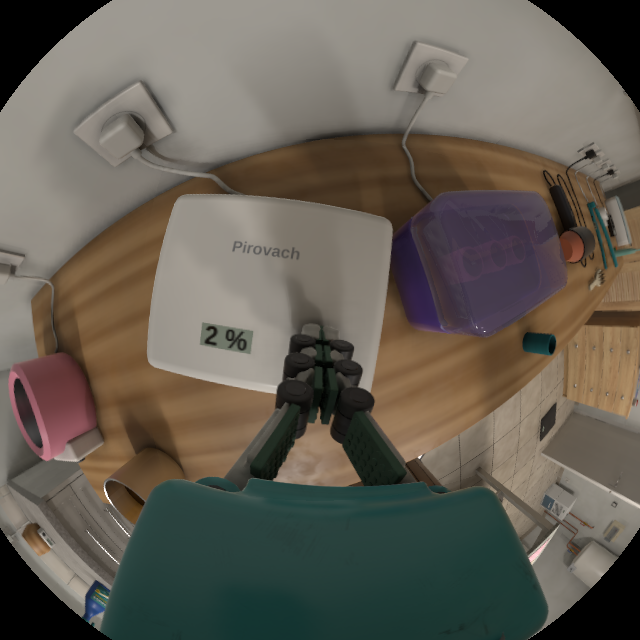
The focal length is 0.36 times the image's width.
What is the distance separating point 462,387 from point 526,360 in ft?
0.575

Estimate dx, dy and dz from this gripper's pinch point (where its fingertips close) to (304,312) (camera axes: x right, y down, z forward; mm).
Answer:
(-11, -25, 19)

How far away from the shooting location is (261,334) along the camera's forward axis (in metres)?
0.165

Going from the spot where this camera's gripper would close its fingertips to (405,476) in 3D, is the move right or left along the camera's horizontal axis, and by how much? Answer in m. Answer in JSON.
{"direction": "right", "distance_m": 0.029}

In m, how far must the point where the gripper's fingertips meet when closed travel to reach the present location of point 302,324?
0.028

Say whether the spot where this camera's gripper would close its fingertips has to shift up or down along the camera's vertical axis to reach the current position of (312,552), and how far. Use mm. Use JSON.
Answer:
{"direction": "down", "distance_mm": 18}

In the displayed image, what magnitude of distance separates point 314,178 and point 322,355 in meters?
0.250

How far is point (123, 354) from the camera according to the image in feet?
0.806

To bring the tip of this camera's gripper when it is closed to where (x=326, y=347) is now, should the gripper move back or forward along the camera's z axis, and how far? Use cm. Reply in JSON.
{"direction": "back", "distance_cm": 1.8}

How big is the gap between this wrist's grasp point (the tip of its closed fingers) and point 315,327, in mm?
15

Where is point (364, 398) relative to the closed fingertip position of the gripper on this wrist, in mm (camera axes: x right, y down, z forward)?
(19, 12, -60)

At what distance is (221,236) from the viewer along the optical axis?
0.161 m

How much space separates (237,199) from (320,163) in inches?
6.70

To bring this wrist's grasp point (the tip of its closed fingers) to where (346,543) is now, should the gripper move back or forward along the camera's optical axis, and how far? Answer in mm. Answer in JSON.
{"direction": "back", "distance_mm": 123}

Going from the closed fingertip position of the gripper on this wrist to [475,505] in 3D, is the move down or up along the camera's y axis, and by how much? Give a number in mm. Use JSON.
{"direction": "down", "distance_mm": 22}

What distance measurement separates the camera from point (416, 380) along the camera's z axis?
281 mm

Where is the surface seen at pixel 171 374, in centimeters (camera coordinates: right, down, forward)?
(-19.5, 7.2, 25.4)

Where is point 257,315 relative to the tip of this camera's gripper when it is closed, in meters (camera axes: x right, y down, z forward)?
(-0.045, -0.023, 0.017)

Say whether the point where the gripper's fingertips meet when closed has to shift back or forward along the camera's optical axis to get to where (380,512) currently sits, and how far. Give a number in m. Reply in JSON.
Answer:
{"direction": "back", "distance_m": 0.116}

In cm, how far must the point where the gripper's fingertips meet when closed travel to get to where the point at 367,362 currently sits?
4.6
